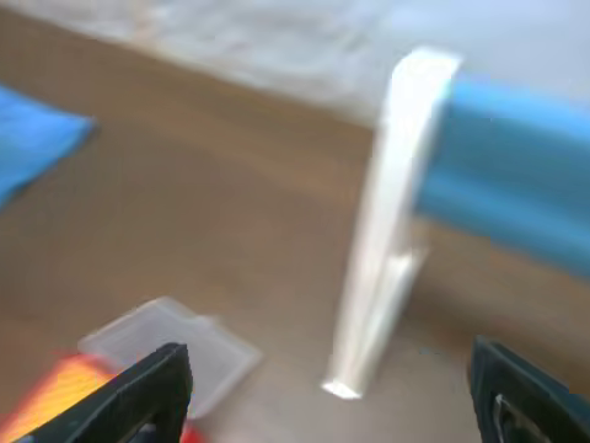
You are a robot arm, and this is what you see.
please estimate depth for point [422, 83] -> roughly 161 mm
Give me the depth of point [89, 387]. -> roughly 326 mm
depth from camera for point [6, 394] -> roughly 387 mm
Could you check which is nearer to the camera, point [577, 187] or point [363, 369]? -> point [577, 187]
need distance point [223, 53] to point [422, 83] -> roughly 517 mm
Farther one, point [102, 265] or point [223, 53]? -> point [223, 53]
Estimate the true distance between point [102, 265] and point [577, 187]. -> roughly 449 mm
